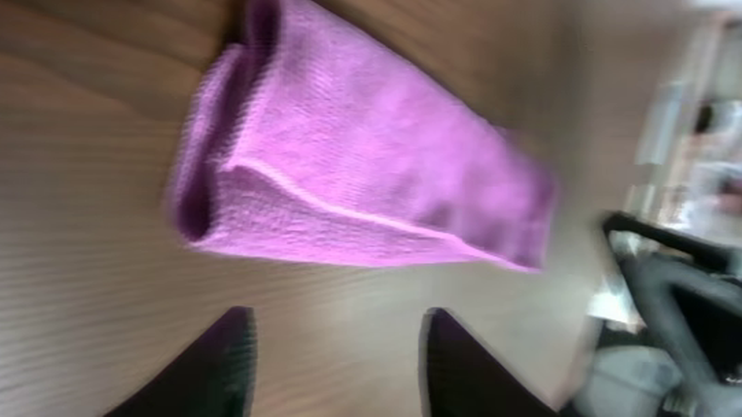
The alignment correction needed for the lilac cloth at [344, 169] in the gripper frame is 0.6 cm right and 2.0 cm down.
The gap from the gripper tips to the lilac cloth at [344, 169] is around 12.1 cm.
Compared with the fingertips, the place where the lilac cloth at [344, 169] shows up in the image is higher.
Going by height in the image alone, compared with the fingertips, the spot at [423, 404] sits lower.
